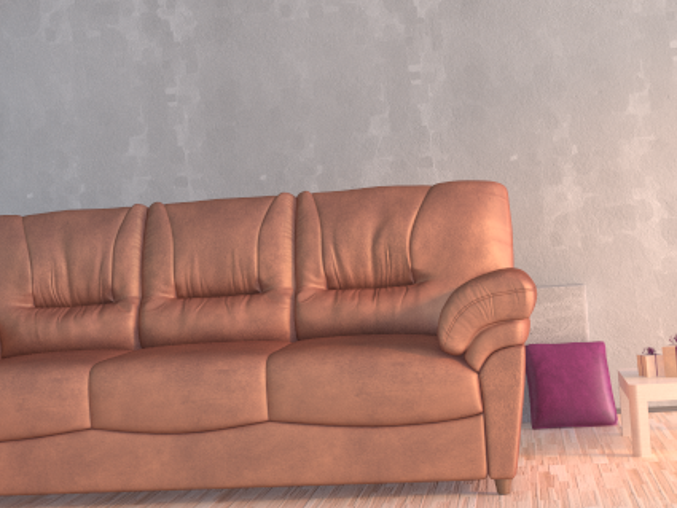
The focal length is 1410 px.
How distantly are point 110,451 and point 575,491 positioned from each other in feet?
4.59

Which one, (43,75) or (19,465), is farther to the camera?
(43,75)

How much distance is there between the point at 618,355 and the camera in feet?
19.2

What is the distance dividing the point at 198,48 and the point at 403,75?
0.89 metres

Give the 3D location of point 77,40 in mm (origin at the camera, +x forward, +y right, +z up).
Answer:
(6120, -1147, 938)

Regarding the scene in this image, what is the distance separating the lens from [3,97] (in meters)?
6.16

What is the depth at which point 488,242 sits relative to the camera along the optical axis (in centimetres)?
491

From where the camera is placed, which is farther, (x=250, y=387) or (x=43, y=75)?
(x=43, y=75)

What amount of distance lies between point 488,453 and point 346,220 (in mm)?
1126

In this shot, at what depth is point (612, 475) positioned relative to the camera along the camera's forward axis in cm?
445

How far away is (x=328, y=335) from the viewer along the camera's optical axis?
4855 millimetres

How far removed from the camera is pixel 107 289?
5.05 m

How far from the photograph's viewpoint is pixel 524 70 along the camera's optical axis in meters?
5.89

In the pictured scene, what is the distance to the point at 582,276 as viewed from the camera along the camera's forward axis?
5878mm

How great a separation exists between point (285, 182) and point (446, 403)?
2045 mm

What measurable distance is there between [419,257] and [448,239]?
0.38ft

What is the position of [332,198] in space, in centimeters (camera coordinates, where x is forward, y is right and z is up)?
(508, -2, 20)

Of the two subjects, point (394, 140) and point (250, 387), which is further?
point (394, 140)

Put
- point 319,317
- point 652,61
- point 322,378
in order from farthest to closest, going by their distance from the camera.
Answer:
point 652,61
point 319,317
point 322,378

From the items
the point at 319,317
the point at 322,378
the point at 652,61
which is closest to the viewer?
the point at 322,378

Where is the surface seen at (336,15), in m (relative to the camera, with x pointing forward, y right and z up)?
(5.98, -0.01, 1.01)

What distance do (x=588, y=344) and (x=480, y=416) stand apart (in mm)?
1570

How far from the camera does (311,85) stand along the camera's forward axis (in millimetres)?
5999
